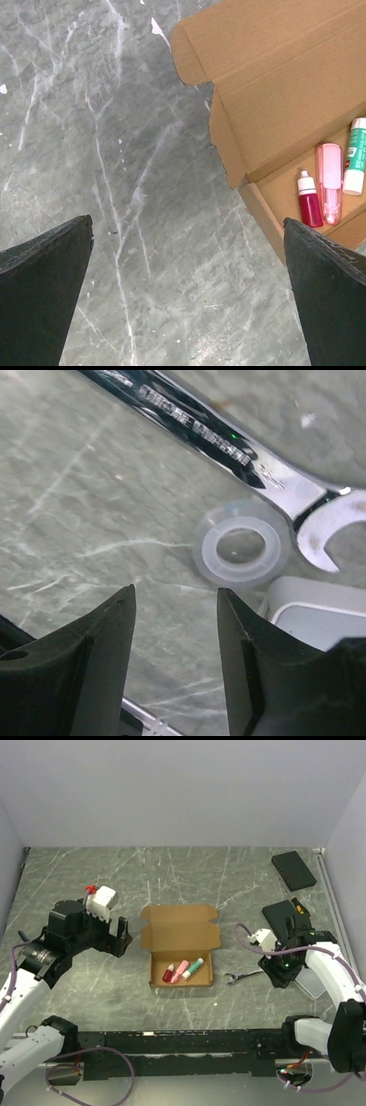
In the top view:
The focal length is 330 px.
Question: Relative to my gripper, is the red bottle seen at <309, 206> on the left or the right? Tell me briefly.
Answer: From what I can see, right.

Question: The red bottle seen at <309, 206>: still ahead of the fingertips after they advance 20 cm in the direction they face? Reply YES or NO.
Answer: NO

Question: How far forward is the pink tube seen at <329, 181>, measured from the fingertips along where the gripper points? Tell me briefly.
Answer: 13.9 cm from the fingertips.

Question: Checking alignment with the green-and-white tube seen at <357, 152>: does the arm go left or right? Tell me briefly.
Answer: Right, that's it.

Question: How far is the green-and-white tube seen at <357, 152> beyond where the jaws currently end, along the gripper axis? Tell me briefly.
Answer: About 16.5 cm.

